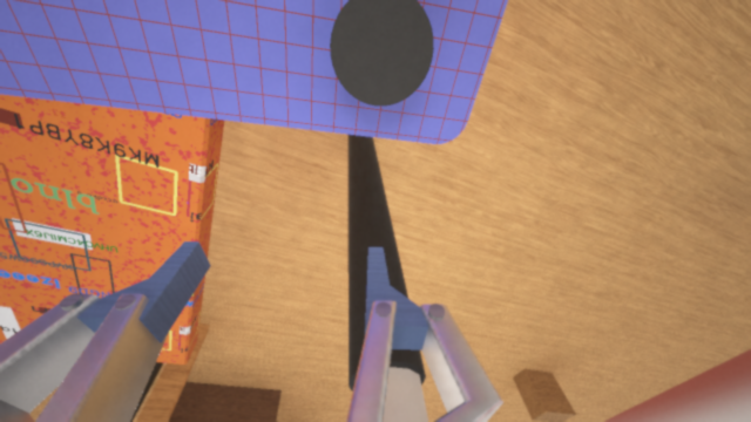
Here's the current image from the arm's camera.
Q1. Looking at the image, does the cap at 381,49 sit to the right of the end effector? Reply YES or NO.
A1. YES.

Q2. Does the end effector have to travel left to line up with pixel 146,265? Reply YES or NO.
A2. YES.

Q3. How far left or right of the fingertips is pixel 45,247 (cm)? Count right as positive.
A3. -20.2

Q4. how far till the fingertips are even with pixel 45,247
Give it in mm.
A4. 65

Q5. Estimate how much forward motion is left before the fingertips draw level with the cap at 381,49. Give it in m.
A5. 0.066

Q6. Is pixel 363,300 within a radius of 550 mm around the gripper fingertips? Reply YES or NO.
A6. YES.

